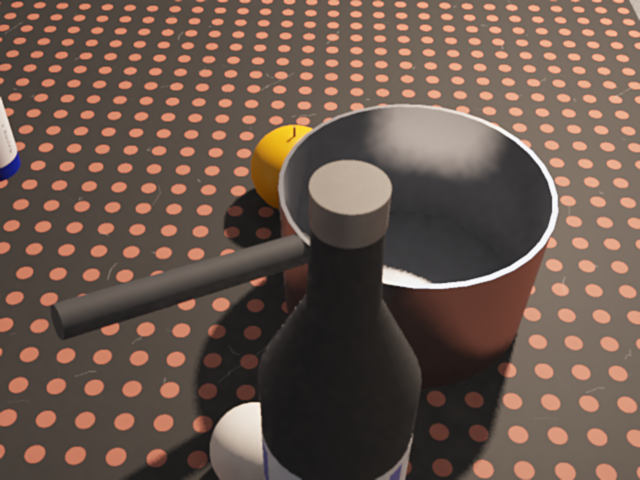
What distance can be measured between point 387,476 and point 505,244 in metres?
0.33

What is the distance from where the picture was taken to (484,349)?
0.58 metres

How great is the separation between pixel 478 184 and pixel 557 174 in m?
0.14

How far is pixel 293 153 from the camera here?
0.60 meters

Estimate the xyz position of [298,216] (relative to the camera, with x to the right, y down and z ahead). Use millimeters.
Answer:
(-18, -19, 651)

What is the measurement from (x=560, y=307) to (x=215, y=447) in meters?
0.31

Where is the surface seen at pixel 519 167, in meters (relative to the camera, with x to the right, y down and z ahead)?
(0.155, -0.056, 0.621)

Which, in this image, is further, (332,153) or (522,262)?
(332,153)

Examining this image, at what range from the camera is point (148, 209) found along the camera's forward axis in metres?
0.72

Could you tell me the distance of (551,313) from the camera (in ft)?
2.11

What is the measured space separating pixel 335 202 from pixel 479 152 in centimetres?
39.1

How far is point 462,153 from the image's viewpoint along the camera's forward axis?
66.0cm

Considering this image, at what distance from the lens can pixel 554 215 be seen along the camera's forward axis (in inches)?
21.85

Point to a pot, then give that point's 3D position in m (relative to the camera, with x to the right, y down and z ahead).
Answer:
(433, 235), at (0.099, -0.004, 0.698)

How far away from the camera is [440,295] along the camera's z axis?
1.675 ft

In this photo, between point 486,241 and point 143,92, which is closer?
point 486,241

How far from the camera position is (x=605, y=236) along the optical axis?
707mm

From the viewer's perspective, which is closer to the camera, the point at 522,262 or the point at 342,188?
the point at 342,188
